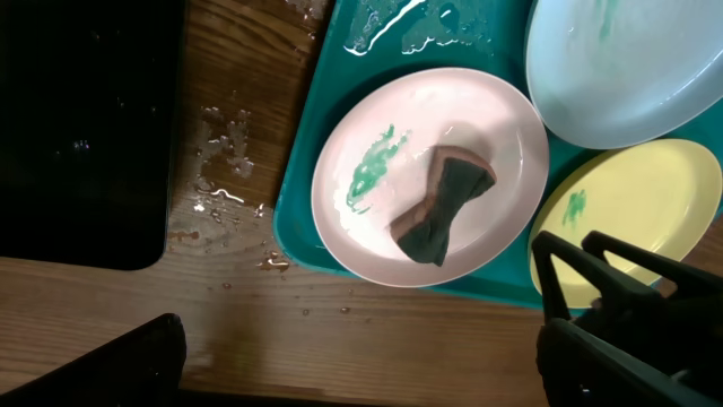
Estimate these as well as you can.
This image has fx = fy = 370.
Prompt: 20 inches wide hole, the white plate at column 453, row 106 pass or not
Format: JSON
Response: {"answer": true}

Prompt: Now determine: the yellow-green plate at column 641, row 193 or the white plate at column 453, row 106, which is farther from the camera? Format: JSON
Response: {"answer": "yellow-green plate"}

